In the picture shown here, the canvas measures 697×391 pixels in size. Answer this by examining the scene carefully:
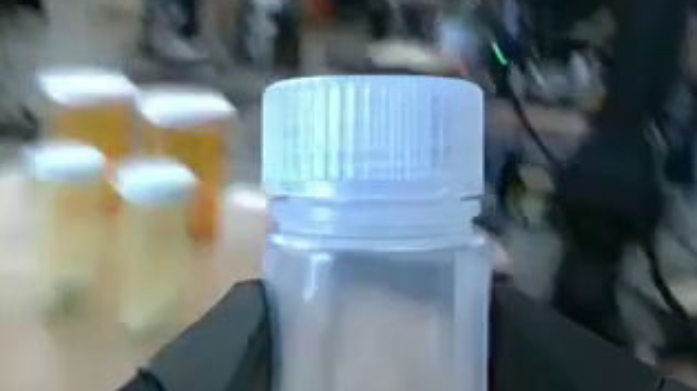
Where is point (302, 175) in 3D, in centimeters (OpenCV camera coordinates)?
(-0.6, -0.3, 9.8)

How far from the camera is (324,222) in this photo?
96 millimetres

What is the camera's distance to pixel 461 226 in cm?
9.9

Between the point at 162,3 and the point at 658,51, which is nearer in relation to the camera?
the point at 658,51

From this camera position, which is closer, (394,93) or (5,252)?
(394,93)

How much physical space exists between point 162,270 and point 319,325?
0.184 m

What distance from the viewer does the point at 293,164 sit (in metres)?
0.098

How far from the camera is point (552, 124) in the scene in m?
1.519

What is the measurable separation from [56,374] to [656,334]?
0.485m

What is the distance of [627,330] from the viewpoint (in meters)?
0.579

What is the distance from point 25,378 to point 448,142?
0.188 metres

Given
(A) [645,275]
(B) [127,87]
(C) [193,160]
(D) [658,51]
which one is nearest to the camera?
(C) [193,160]

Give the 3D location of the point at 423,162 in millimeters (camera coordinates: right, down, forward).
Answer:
(10, -4, 96)

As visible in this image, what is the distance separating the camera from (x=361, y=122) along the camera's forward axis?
95 mm

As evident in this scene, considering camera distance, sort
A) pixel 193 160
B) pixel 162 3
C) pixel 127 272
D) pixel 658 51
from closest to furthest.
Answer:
pixel 127 272 → pixel 193 160 → pixel 658 51 → pixel 162 3

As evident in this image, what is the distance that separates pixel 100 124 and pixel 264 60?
5013 millimetres

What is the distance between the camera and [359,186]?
95 mm

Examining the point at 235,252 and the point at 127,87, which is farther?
the point at 127,87

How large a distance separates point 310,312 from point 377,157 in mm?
23

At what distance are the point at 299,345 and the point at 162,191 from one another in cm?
16.8

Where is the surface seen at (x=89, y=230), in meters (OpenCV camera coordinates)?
(-0.098, 0.013, 0.267)

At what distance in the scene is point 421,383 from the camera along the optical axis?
0.324 feet

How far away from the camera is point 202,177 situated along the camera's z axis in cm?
34.4
